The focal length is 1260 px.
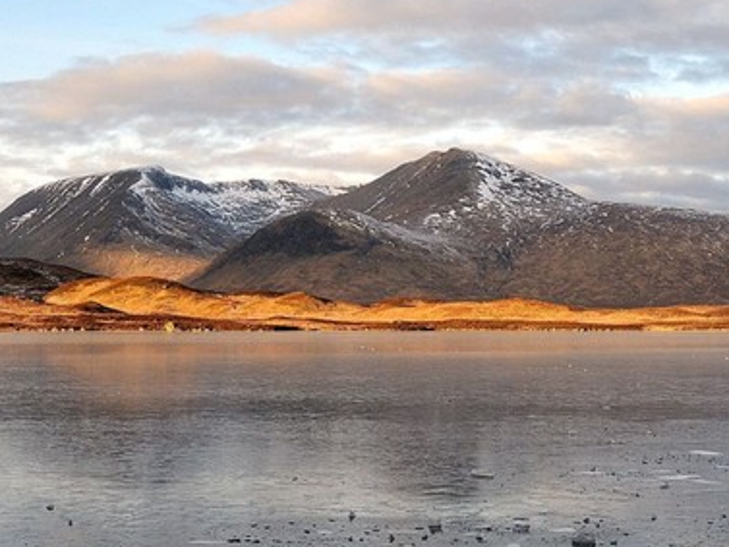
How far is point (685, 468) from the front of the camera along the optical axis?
2525 centimetres

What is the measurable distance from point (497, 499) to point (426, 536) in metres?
3.68

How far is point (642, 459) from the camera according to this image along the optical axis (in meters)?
27.0

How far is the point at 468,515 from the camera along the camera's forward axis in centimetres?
2014

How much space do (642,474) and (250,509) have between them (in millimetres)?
8184

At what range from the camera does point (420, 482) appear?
78.4 feet

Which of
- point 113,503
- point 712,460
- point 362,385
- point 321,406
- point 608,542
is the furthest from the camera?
point 362,385

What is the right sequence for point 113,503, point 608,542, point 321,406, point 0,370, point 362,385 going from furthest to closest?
1. point 0,370
2. point 362,385
3. point 321,406
4. point 113,503
5. point 608,542

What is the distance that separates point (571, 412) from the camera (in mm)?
39371

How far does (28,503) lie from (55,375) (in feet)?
136

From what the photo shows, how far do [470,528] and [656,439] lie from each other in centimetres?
1348

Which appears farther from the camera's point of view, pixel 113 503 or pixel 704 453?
pixel 704 453

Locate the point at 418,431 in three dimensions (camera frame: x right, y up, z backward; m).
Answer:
(1.44, -4.22, -33.30)

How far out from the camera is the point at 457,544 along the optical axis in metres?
17.7

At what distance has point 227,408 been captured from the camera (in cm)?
4140

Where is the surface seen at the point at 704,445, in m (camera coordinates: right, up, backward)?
(8.20, -4.15, -29.60)

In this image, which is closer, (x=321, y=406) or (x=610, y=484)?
(x=610, y=484)

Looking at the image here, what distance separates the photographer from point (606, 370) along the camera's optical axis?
68205 mm

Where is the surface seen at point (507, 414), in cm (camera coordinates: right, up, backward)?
(441, -436, -3846)

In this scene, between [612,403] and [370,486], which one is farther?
[612,403]

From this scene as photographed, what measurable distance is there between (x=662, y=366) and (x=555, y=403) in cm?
3213

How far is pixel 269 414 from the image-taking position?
128 feet

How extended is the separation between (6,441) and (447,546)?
17.2m
